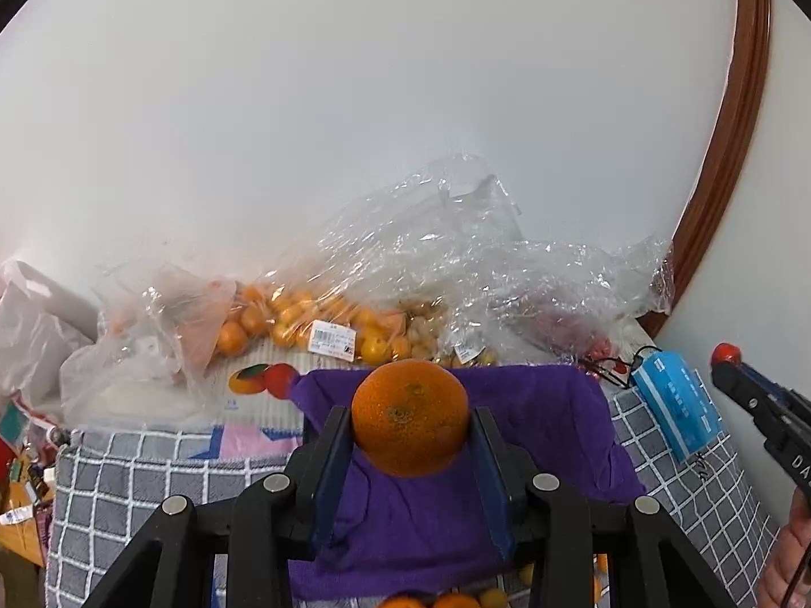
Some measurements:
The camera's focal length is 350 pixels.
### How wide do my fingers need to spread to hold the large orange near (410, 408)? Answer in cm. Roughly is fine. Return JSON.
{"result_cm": 4}

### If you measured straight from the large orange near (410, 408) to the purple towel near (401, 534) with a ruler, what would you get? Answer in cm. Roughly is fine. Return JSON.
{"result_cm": 22}

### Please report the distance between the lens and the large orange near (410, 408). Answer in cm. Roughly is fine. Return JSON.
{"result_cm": 10}

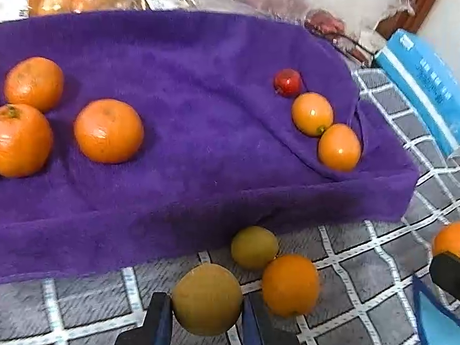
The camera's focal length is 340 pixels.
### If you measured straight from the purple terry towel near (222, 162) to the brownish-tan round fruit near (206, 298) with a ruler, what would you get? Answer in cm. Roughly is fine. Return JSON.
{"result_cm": 13}

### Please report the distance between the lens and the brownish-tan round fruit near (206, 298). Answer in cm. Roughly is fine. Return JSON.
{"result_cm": 11}

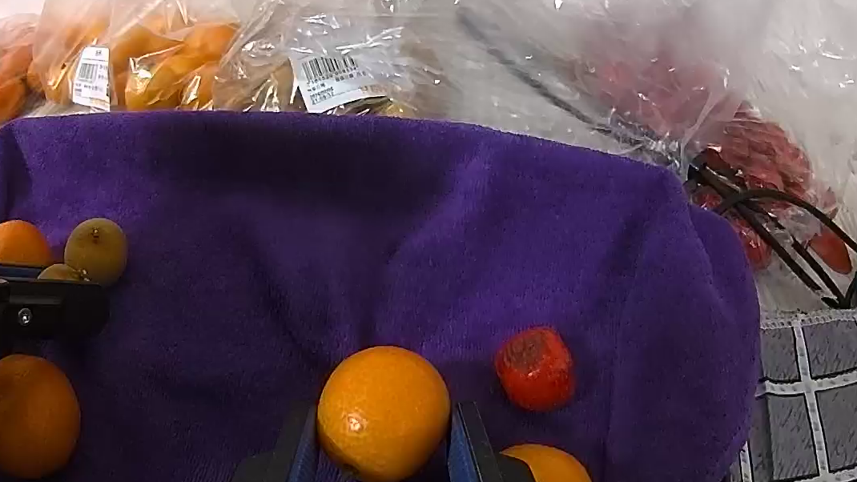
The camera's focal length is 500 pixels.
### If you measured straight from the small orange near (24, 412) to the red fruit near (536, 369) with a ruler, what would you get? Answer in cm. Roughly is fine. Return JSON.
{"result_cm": 15}

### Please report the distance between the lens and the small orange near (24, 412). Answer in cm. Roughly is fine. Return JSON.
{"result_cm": 12}

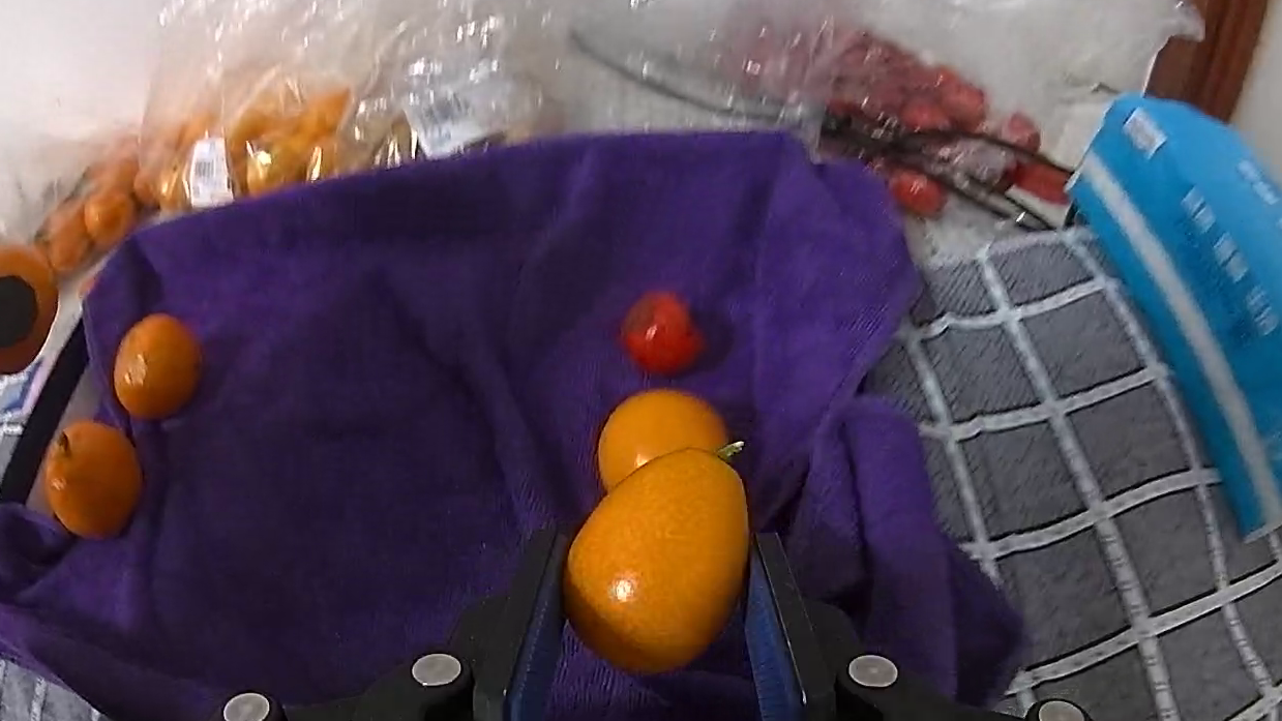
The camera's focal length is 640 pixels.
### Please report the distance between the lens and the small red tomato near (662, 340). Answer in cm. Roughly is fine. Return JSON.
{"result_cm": 18}

